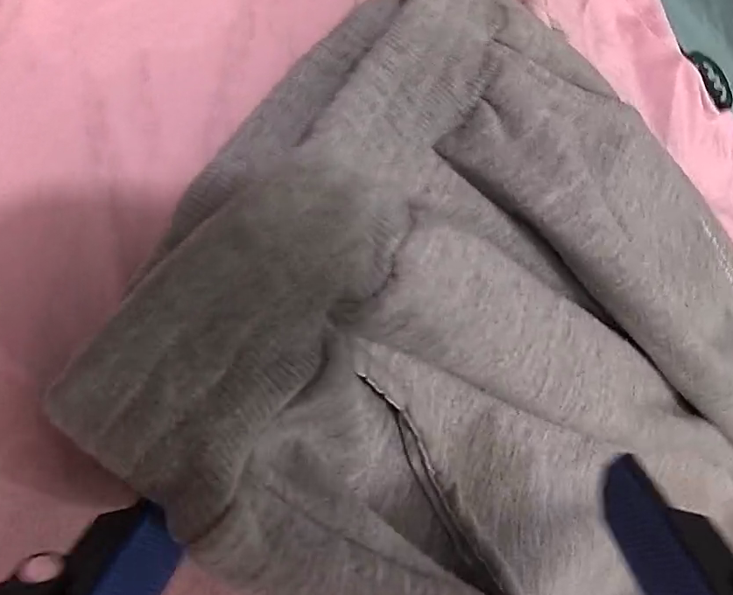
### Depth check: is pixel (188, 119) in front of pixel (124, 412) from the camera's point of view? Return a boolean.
false

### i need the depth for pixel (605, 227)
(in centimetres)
roughly 17.8 cm

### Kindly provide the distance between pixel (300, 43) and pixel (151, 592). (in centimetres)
roughly 17.3 cm

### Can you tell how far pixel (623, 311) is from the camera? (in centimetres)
roughly 18.7 cm

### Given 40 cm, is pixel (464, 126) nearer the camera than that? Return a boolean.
true

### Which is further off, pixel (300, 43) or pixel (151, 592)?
pixel (300, 43)

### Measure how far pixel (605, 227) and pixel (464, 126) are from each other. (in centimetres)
roughly 6.4 cm

